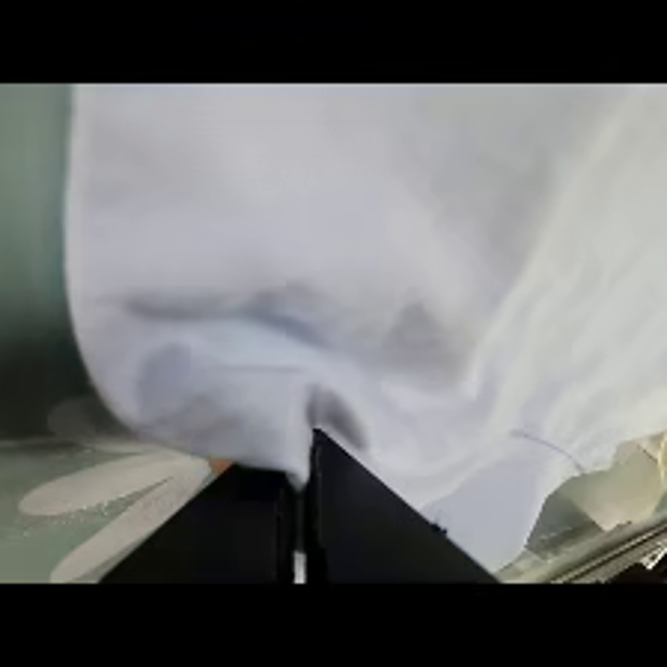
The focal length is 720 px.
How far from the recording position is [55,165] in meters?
0.10

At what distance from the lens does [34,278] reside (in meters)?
0.11

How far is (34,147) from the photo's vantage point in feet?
0.33

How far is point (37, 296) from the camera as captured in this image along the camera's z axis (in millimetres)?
114

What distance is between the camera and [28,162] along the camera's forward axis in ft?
0.33

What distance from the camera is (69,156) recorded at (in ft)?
0.34
